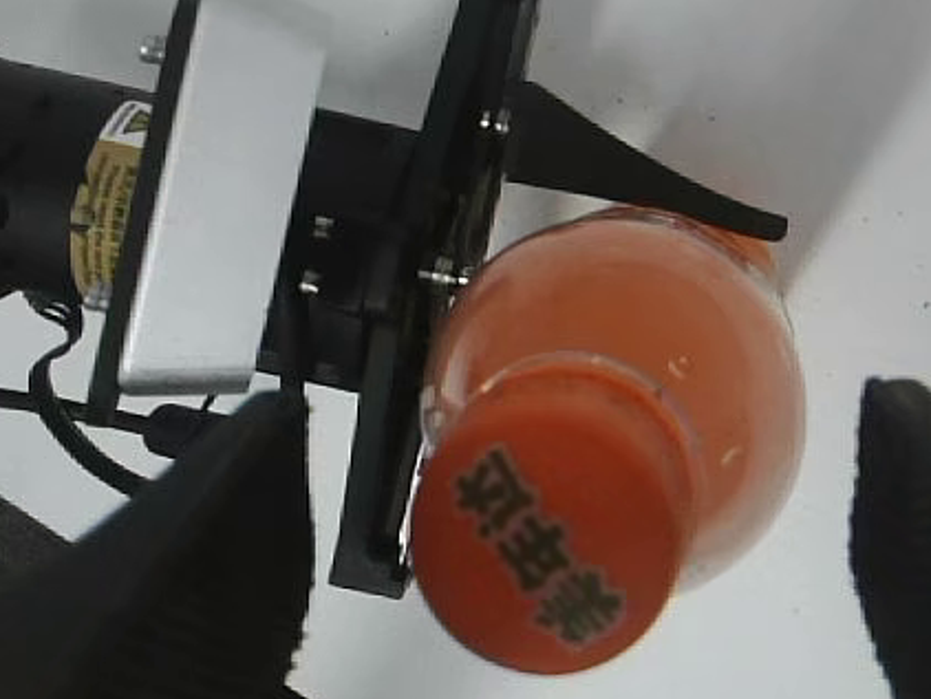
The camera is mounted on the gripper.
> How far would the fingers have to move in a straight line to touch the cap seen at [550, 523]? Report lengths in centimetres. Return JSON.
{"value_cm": 1.2}
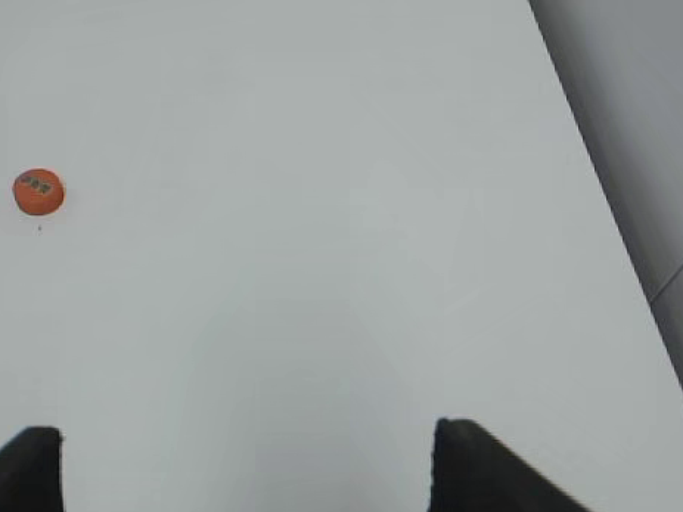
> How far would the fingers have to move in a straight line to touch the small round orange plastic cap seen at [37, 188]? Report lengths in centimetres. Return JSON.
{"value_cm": 37.6}
